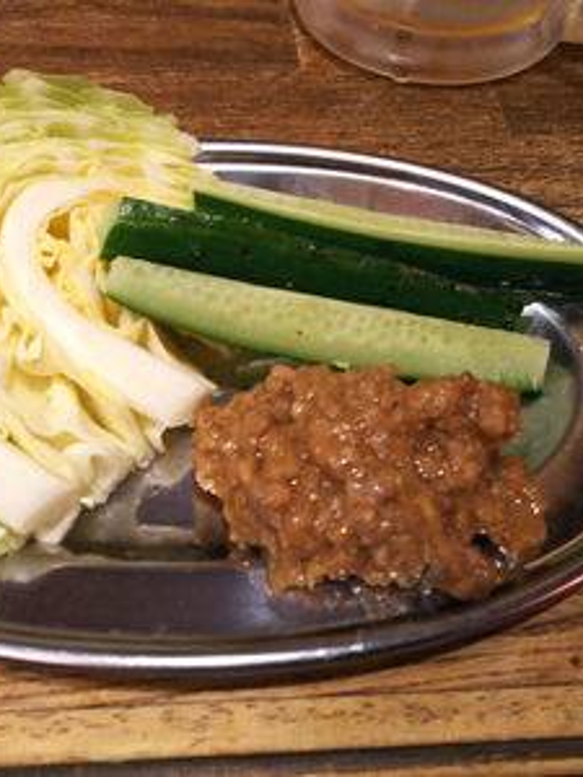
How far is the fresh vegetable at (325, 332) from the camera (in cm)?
19.1
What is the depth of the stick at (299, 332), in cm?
19.1
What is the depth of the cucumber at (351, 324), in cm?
19.1
